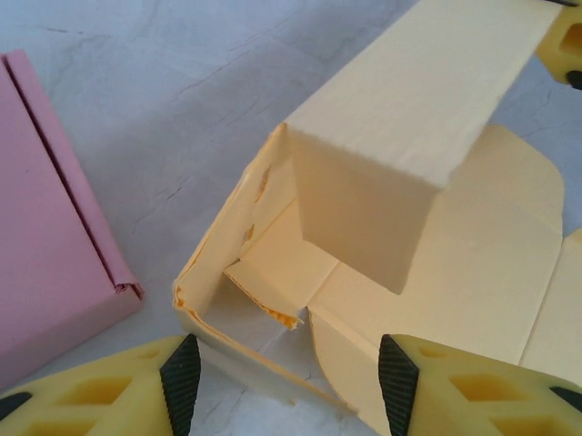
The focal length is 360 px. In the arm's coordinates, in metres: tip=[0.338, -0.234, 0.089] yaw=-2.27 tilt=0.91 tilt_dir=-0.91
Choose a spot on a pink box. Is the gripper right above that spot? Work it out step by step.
Pink box: at (69, 285)
Spot straight below the gripper: (247, 365)
Error right in the picture ≈ -0.063 m
Error up in the picture ≈ 0.021 m
Picture right, in the arm's axes = (cos(yaw), sin(yaw)) = (cos(-2.27), sin(-2.27)) = (-0.644, -0.765)
Picture up, in the arm's axes = (-sin(yaw), cos(yaw)) = (0.765, -0.644)
Move = error right × picture right + error up × picture up = -0.063 × (-0.644, -0.765) + 0.021 × (0.765, -0.644) = (0.057, 0.035) m
New position = tip + move = (0.338, -0.234) + (0.057, 0.035) = (0.395, -0.199) m
Distance to move = √(0.057² + 0.035²) = 0.067 m
Lined up (within 0.02 m)? 0.067 ≥ 0.02, so no
